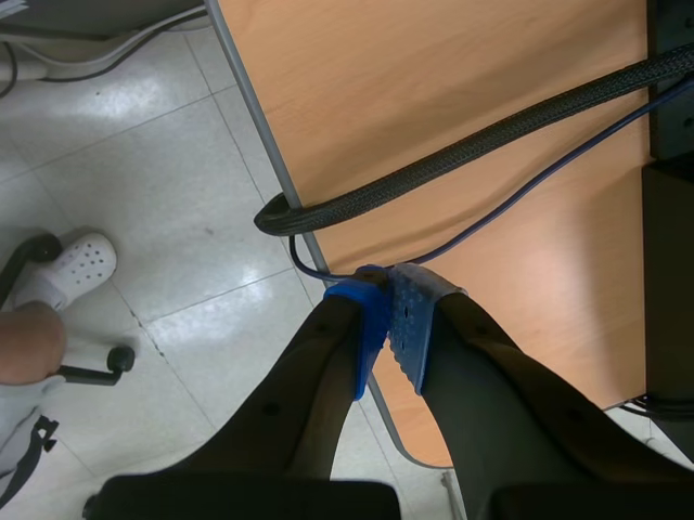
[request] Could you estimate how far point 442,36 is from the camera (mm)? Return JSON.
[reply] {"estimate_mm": 245}
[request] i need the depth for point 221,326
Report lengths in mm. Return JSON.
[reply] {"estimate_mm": 1116}
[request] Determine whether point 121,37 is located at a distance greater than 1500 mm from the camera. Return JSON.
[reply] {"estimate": false}
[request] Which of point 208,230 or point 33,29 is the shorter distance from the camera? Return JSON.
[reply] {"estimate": "point 33,29"}
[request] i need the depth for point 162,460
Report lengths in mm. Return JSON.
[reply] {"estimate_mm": 1303}
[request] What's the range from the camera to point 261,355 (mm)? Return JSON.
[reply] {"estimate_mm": 1166}
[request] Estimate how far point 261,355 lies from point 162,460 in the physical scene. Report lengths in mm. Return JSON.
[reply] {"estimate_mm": 510}
